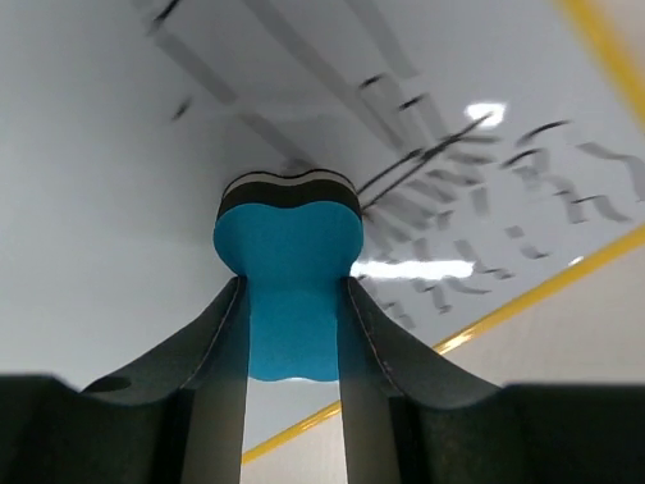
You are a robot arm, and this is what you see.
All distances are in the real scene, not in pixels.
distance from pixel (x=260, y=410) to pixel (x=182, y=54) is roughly 15 centimeters
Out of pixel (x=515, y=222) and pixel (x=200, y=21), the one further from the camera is pixel (x=515, y=222).
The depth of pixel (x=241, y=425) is 12 centimeters.
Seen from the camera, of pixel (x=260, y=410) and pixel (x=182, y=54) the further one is pixel (x=260, y=410).
